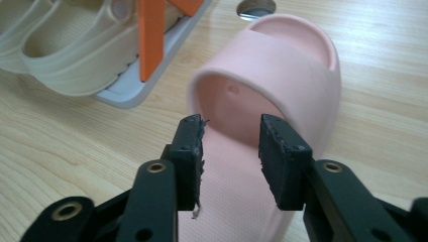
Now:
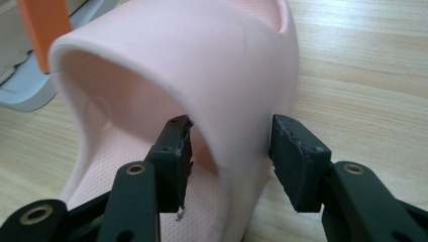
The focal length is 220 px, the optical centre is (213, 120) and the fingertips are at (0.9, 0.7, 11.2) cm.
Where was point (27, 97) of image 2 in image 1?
[129, 98]
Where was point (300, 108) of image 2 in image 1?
[338, 125]
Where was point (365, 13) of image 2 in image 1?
[393, 57]
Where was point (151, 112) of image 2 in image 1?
[227, 117]
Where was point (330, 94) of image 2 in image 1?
[362, 116]
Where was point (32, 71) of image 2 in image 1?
[131, 78]
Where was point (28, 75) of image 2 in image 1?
[128, 81]
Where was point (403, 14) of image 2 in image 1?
[424, 60]
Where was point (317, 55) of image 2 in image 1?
[353, 87]
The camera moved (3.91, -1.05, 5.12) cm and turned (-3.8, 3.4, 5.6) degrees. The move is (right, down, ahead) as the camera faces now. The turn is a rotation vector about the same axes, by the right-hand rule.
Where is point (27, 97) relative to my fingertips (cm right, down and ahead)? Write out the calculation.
Match in image 1: (129, 98)
Lens distortion: small
Corrected for the turn = (129, 98) rotated by (3.8, -3.4, -5.6) degrees = (110, 92)
Shift in x = 110 − 27 = 83 px
Pixels from centre = 110 − 213 = -103 px
Depth = (focal length × move right − pixels from centre × move ahead) / shift = (220 × 3.91 − (-103) × 5.12) / 83 = (860.2 − (-527.36)) / 83 = 1387.56 / 83 = 16.7 cm
Right of the camera = (x − centre x) × depth / focal length = (27 − 213) × 16.7 / 220 = -14.1 cm
Down from the camera = (y − centre y) × depth / focal length = (97 − 120) × 16.7 / 220 = -1.7 cm
From the fingertips = (right, down, depth) − fingertips = (-14.1, -1.7, 16.7) − (0.9, 0.7, 11.2) = (-15.0, -2.4, 5.5) cm
Would the fingertips close on that exact spot? no
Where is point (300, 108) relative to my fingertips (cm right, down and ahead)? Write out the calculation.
Match in image 1: (338, 125)
Lens distortion: small
Corrected for the turn = (338, 125) rotated by (3.8, -3.4, -5.6) degrees = (321, 99)
Shift in x = 321 − 300 = 21 px
Pixels from centre = 321 − 213 = 108 px
Depth = (focal length × move right − pixels from centre × move ahead) / shift = (220 × 3.91 − 108 × 5.12) / 21 = (860.2 − 552.96) / 21 = 307.24 / 21 = 14.6 cm
Right of the camera = (x − centre x) × depth / focal length = (300 − 213) × 14.6 / 220 = 5.8 cm
Down from the camera = (y − centre y) × depth / focal length = (108 − 120) × 14.6 / 220 = -0.8 cm
From the fingertips = (right, down, depth) − fingertips = (5.8, -0.8, 14.6) − (0.9, 0.7, 11.2) = (4.9, -1.5, 3.4) cm
Would the fingertips close on that exact spot? no
